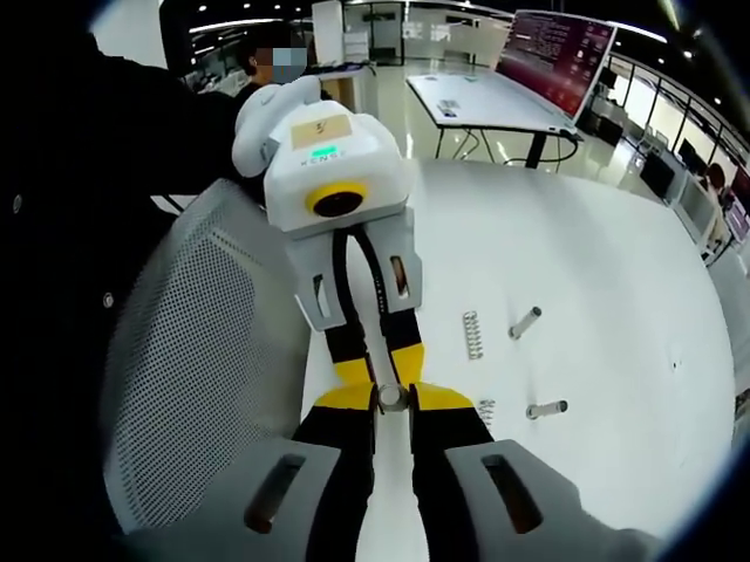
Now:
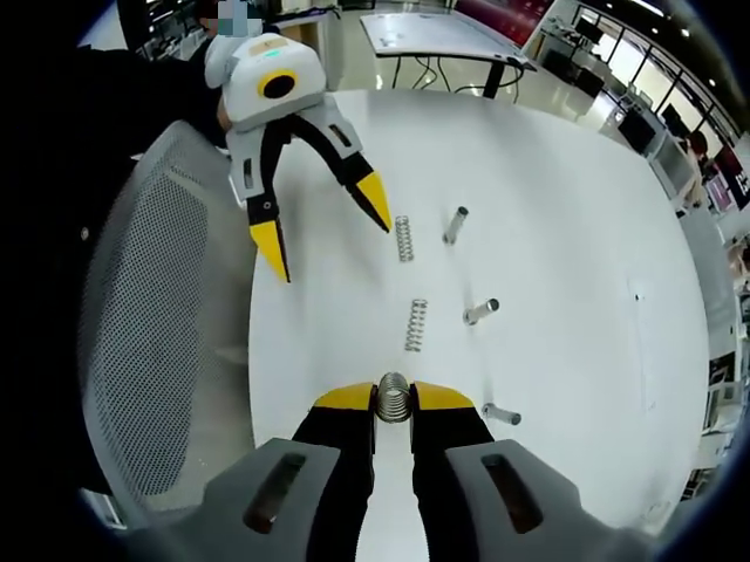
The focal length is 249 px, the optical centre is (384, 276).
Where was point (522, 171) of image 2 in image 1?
[573, 250]
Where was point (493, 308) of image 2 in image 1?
[562, 409]
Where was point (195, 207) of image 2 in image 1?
[241, 279]
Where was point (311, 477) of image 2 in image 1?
on the gripper
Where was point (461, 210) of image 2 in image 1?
[534, 310]
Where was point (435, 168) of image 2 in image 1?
[496, 252]
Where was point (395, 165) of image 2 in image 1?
[457, 249]
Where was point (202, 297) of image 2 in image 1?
[246, 380]
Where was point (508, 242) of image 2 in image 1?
[566, 331]
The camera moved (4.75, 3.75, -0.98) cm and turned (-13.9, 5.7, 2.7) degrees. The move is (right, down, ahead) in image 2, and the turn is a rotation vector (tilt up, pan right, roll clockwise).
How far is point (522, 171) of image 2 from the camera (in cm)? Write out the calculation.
In image 1: (573, 250)
Lens distortion: too large to triangulate
Depth: about 33.8 cm
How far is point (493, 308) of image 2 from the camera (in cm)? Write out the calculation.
In image 1: (562, 409)
Lens distortion: too large to triangulate
Depth: about 19.5 cm
